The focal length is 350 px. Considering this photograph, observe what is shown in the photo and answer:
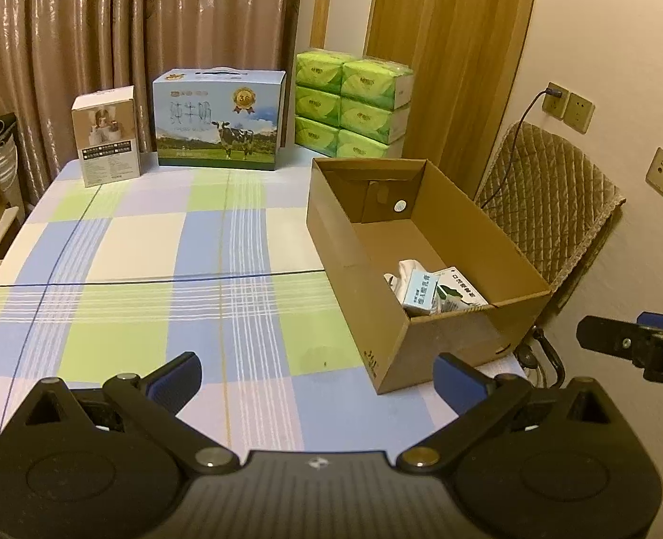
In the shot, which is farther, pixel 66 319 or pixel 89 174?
pixel 89 174

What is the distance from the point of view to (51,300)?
1.334 feet

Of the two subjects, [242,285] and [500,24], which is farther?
[500,24]

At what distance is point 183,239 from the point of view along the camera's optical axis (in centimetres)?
55.5

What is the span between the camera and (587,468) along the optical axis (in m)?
0.046

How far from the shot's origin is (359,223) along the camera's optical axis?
0.649 metres

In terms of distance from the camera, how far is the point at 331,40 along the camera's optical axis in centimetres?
94.9

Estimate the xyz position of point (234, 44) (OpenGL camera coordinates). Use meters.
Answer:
(-0.426, 1.014, -1.321)

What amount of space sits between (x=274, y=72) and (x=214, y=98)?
152 millimetres

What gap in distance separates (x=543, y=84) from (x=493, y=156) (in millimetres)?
312

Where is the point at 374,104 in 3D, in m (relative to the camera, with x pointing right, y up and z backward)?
(0.094, 0.356, -0.702)

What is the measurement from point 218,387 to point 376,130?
0.619 meters

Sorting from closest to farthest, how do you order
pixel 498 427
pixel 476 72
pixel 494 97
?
pixel 498 427
pixel 476 72
pixel 494 97

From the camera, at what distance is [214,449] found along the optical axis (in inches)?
2.41

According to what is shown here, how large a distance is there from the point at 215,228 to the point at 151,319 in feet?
0.711

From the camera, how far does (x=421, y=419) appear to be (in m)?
0.375

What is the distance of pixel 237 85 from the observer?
62.5 centimetres

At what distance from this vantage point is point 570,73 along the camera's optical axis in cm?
68.6

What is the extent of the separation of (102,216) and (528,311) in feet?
2.332

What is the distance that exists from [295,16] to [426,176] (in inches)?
48.07

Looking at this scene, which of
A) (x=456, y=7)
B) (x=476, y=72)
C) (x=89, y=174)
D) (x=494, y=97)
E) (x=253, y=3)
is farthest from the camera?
(x=253, y=3)

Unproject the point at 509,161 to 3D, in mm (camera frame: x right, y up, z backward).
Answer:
(525, 315, -912)

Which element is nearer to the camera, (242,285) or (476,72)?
(242,285)
